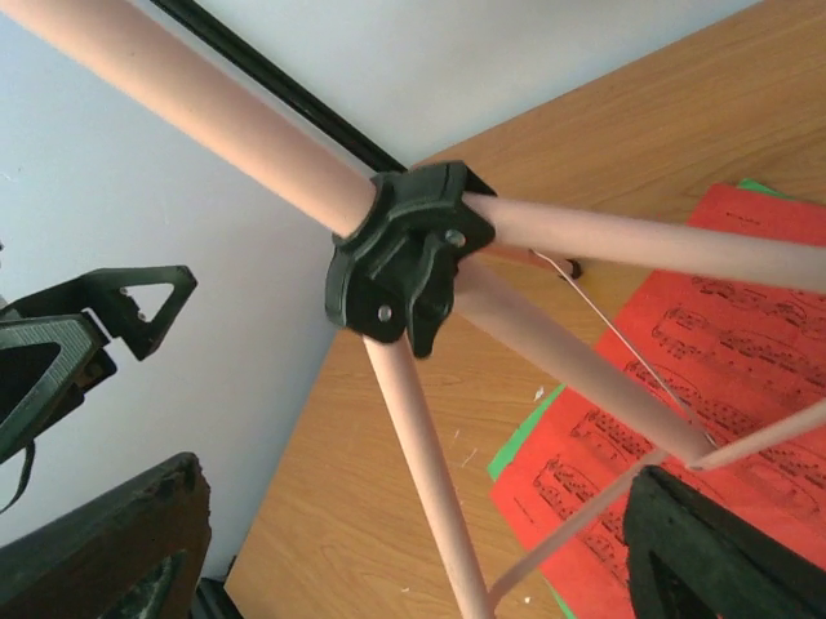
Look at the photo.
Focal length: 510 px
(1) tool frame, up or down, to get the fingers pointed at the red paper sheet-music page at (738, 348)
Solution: down
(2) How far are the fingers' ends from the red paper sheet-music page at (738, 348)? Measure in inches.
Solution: 11.6 inches
